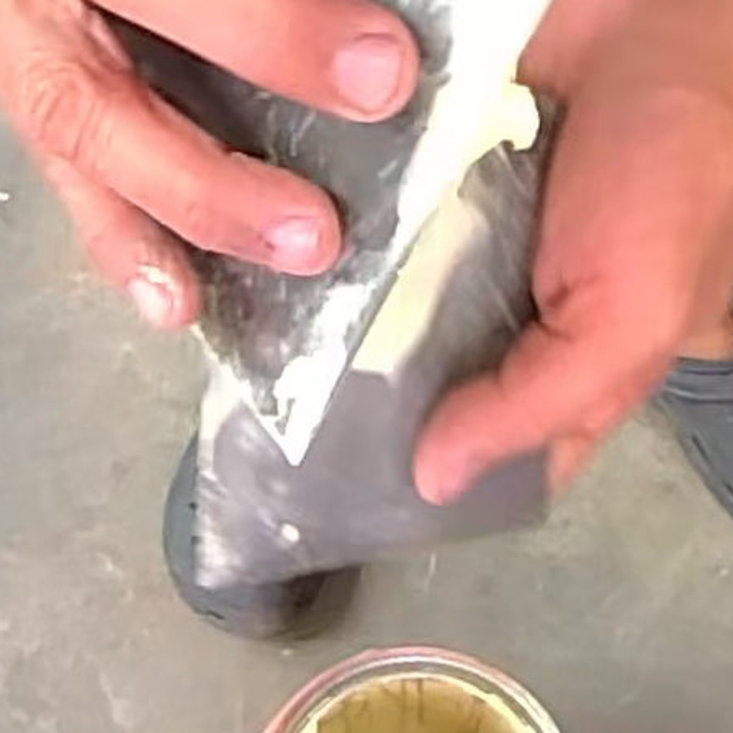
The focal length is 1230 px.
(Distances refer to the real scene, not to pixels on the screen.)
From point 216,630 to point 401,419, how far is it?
0.536m

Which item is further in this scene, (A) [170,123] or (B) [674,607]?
(B) [674,607]

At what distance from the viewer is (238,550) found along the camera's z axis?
0.290m

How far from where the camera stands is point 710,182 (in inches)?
10.05

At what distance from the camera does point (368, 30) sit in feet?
0.676

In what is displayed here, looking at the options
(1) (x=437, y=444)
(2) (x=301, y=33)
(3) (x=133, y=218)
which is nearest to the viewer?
(2) (x=301, y=33)

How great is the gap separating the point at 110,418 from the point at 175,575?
0.152 metres

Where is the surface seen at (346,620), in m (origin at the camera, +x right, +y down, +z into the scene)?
(-0.013, 0.165, 0.783)

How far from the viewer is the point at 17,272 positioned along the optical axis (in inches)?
38.09

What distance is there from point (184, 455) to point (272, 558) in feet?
1.842

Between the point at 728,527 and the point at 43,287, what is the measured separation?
54.1 cm

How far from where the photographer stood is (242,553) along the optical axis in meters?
0.290

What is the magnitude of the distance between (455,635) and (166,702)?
192mm

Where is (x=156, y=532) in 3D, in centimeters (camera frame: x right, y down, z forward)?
(-14.4, 11.5, 83.8)

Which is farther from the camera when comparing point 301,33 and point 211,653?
point 211,653

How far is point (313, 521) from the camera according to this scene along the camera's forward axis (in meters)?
0.292

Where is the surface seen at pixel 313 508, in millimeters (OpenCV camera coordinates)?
(-13, 34, 291)

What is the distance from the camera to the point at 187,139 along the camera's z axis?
22.6cm

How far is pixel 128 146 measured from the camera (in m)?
0.224

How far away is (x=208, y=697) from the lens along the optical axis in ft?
2.558

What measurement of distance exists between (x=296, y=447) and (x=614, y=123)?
0.094m

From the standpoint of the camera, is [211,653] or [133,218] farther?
[211,653]

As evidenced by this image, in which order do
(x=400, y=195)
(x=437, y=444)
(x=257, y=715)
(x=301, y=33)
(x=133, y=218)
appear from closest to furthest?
(x=301, y=33) < (x=400, y=195) < (x=133, y=218) < (x=437, y=444) < (x=257, y=715)
